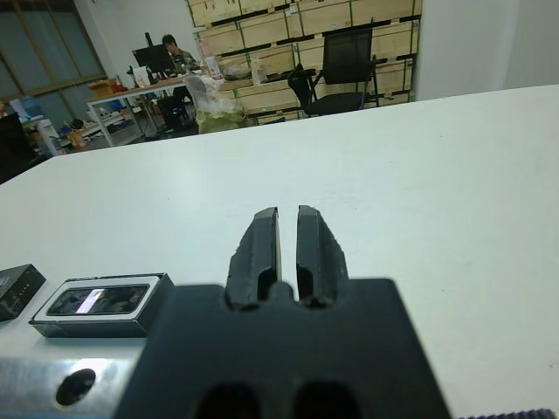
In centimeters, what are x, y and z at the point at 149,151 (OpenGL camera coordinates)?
(-35.0, 18.3, -65.3)

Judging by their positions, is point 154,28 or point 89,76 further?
point 89,76

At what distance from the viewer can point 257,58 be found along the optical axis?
2.793 meters

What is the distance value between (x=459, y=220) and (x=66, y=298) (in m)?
0.368

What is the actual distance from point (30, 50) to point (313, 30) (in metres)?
3.940

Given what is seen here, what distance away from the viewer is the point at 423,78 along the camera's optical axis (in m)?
2.256

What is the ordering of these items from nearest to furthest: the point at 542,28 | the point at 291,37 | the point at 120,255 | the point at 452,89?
1. the point at 120,255
2. the point at 542,28
3. the point at 452,89
4. the point at 291,37

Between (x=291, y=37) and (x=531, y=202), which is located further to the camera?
(x=291, y=37)

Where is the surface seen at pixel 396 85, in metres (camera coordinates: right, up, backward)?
(1.025, 1.327, -2.466)

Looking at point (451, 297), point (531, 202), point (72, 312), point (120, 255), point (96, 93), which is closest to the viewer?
point (451, 297)

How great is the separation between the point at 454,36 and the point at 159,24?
3.779 meters

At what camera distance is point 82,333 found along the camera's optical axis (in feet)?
0.684

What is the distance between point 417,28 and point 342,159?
260.0 centimetres

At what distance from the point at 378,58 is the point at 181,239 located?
9.071ft

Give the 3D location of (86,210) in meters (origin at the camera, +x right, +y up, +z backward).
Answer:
(-0.332, 0.022, -0.424)

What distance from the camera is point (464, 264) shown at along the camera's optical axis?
207 millimetres

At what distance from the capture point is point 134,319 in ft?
0.635

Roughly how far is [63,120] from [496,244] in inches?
208.77

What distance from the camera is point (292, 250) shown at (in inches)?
9.86

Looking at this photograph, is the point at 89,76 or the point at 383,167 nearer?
the point at 383,167

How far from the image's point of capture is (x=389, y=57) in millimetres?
2363

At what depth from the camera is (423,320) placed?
176mm

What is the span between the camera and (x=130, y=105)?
394.3 centimetres
